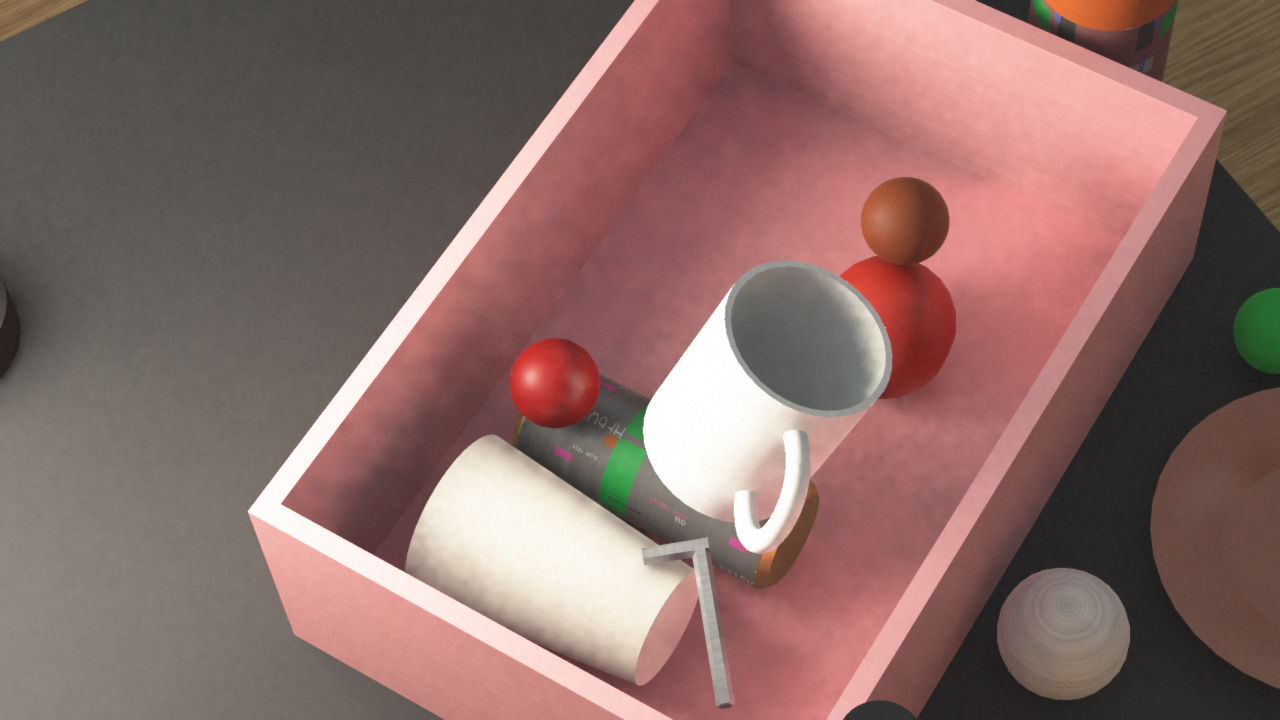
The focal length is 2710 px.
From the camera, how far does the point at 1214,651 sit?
1173mm

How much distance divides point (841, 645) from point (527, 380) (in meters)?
0.183

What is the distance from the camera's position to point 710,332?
1.111m

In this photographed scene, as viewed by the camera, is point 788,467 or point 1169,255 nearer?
point 788,467

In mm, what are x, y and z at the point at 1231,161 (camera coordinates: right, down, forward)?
(446, -150, 2044)

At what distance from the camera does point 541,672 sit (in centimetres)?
107.1

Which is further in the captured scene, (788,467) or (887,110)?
(887,110)

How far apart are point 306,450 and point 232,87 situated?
0.312 metres

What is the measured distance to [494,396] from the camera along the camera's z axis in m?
1.272

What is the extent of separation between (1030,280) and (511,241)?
0.256 meters

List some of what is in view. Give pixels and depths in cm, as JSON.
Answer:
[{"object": "ball", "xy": [1063, 633], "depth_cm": 114.0}]

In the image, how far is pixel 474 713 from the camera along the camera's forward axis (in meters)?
1.161

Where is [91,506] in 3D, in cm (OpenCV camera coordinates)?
(-25.4, 6.8, 125.6)

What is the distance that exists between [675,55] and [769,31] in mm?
60

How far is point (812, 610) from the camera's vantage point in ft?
3.963

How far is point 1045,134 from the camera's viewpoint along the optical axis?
1.265 metres

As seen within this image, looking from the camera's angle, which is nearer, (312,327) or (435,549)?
(435,549)

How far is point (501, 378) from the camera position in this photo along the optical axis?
4.189 ft
